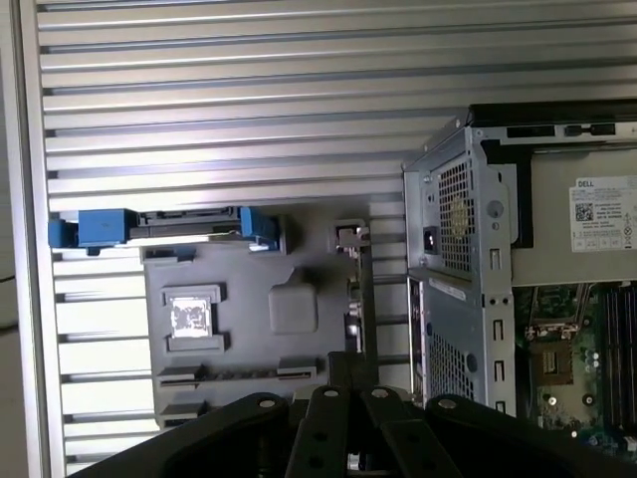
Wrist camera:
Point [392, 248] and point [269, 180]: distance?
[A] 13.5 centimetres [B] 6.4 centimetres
[A]
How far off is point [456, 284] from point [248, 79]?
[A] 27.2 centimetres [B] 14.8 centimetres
[A]
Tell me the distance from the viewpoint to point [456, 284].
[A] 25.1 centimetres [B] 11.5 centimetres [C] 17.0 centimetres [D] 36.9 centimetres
[A]
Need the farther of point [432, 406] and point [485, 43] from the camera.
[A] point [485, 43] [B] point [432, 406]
[A]
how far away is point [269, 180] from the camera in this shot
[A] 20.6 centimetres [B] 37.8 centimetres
[B]
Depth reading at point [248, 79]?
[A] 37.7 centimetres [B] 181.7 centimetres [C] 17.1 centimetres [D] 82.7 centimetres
[A]
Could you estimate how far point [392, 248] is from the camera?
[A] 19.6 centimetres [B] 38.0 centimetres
[B]
